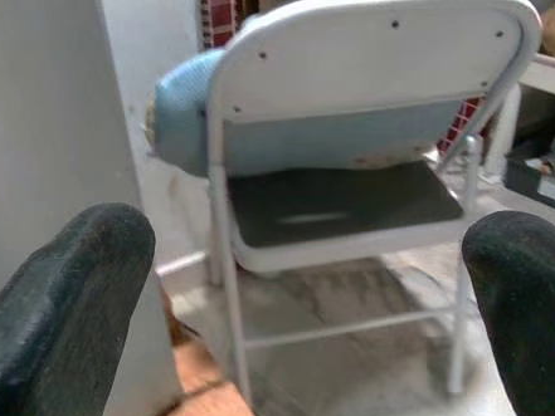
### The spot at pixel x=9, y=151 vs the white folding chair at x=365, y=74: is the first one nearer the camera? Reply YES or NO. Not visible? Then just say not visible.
YES

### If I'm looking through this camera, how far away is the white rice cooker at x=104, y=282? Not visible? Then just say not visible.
not visible

